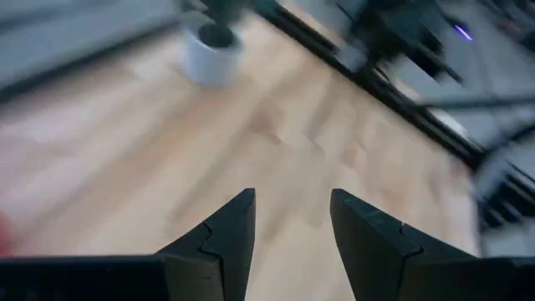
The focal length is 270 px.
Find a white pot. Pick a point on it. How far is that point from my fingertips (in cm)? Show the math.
Where the fingertips would meet: at (294, 200), depth ≈ 11.0 cm
White pot: at (209, 63), depth ≈ 43.1 cm
Ahead = object depth − fingertip depth = 43.1 − 11.0 = 32.1 cm
Right of the fingertips ≈ -10.6 cm
Down from the fingertips ≈ -16.2 cm
Total distance = √(ahead² + right² + down²) = √(32.1² + (-10.6)² + (-16.2)²) = 37.5 cm
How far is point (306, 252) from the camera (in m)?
0.367
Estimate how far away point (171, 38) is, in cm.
49.3
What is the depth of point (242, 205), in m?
0.087
